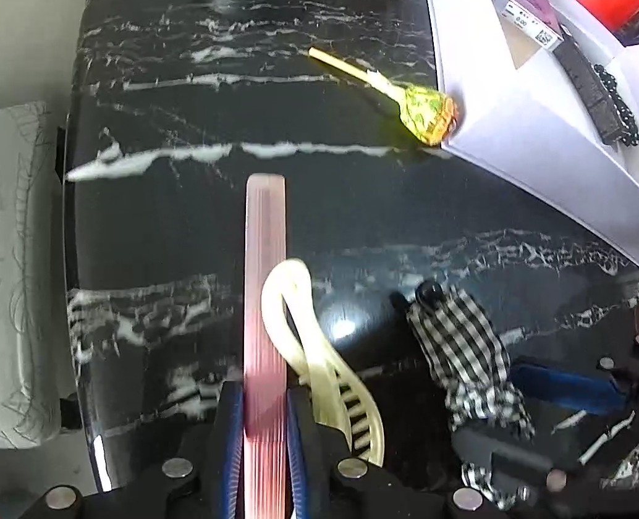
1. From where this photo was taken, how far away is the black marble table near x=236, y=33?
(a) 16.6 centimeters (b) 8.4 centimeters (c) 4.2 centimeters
a
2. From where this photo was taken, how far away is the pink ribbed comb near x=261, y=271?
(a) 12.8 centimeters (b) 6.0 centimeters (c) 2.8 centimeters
a
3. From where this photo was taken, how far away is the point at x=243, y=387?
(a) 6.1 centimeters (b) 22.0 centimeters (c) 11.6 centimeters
c
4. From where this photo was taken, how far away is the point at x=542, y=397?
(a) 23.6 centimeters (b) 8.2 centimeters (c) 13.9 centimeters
c
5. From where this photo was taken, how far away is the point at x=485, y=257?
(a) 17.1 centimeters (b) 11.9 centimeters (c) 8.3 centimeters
a
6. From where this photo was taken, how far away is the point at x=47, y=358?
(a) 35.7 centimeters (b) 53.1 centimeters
a
